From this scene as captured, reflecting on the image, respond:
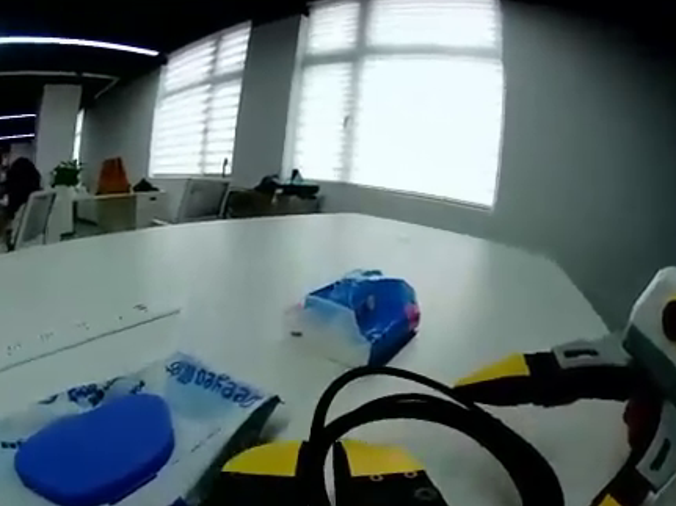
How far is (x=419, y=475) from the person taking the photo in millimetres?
77

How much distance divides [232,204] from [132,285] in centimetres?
221.9

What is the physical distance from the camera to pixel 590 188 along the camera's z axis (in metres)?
1.60

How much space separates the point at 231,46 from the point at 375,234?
10.285ft

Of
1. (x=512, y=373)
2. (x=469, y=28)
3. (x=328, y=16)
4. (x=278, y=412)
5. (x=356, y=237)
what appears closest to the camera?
(x=512, y=373)

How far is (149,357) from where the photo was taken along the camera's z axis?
0.834 ft

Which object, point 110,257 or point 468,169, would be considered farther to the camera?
point 468,169

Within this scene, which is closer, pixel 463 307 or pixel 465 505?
pixel 465 505

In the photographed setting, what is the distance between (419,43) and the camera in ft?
6.96

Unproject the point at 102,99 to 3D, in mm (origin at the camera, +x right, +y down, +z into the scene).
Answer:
(-4121, -2879, 4354)

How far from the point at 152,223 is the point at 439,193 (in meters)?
2.42

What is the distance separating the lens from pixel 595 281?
5.324ft

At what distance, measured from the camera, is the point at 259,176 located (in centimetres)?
285.8

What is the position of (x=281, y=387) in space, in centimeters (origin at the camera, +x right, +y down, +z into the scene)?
(-4.5, 10.7, 24.8)

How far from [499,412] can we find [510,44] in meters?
2.47

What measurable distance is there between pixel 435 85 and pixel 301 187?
1.25m

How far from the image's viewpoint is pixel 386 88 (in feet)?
7.53

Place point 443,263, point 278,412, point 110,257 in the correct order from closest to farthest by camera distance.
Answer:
point 278,412, point 110,257, point 443,263

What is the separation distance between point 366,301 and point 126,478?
0.26m

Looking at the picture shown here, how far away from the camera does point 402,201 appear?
7.540 feet

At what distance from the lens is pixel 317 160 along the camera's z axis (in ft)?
8.65

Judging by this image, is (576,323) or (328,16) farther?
(328,16)

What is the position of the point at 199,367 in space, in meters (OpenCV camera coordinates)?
(-0.099, 0.080, 0.213)
